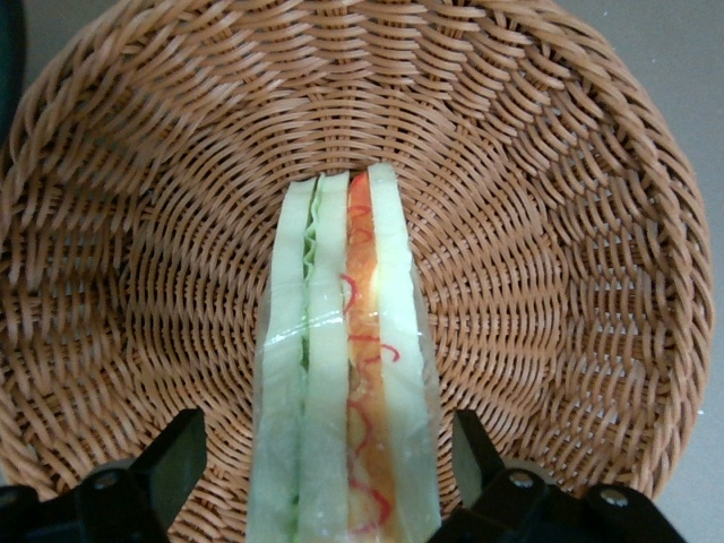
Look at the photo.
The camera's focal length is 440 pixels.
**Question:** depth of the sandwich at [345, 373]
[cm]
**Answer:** 13.1 cm

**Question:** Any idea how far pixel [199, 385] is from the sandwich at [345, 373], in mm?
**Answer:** 116 mm

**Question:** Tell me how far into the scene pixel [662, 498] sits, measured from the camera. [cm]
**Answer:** 24.8 cm

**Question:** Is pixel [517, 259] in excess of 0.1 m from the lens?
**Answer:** yes

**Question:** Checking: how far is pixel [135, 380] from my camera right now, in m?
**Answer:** 0.215 m

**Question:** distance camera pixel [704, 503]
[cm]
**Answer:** 24.9 cm

